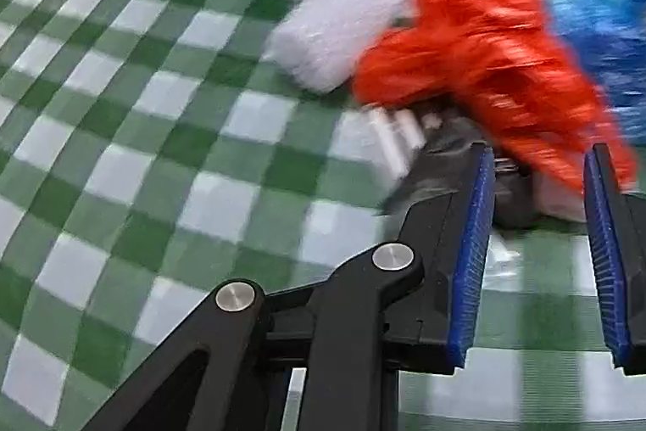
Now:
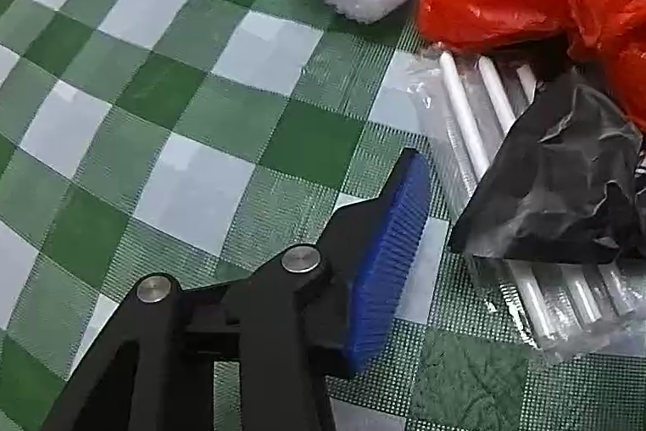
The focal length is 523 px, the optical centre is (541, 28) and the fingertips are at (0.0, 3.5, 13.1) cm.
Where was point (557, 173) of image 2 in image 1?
[437, 171]
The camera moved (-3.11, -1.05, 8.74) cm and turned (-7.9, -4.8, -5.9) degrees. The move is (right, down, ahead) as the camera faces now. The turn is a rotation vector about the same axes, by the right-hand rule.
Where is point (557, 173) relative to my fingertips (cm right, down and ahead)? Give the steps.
In image 1: (437, 171)
Lens distortion: small
Without the rotation = (437, 171) rotated by (7.9, 4.8, 5.9) degrees = (474, 86)
Parallax in y = 86 − 173 = -87 px
Pixels from centre = 86 − 28 = 58 px
Depth = (focal length × move down − pixels from centre × move ahead) / parallax = (523 × (-1.05) − 58 × 8.74) / (-87) = (-549.15 − 506.92) / (-87) = -1056.07 / (-87) = 12.1 cm
Right of the camera = (x − centre x) × depth / focal length = (557 − 541) × 12.1 / 523 = 0.4 cm
Down from the camera = (y − centre y) × depth / focal length = (173 − 28) × 12.1 / 523 = 3.4 cm
From the fingertips = (right, down, depth) − fingertips = (0.4, 3.4, 12.1) − (0.0, 3.5, 13.1) = (0.4, -0.1, -1.0) cm
Is that point where the fingertips would close? yes
